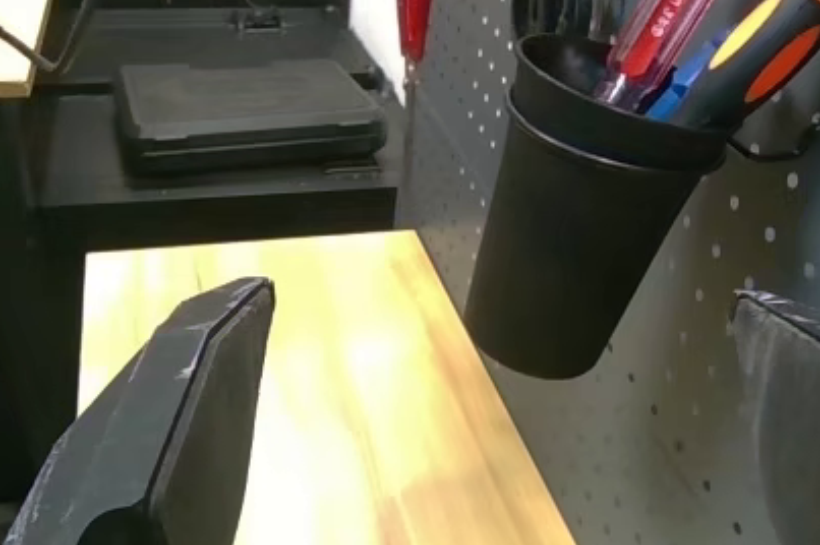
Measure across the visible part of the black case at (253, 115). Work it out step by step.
Actual size ~ 33.5 cm
Opposite edges: (119, 120), (381, 111)
Size in pixels = sqrt((381 - 119)**2 + (120 - 111)**2) = 262 px
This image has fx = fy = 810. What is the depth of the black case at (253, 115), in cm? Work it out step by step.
Depth = focal length * actual size / size in pixels = 810 * 33.5 / 262 = 103.6 cm
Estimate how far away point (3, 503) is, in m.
1.158
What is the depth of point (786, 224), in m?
0.314
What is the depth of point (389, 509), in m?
0.508
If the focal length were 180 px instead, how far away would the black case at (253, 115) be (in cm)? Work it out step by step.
Depth = focal length * actual size / size in pixels = 180 * 33.5 / 262 = 23.0 cm
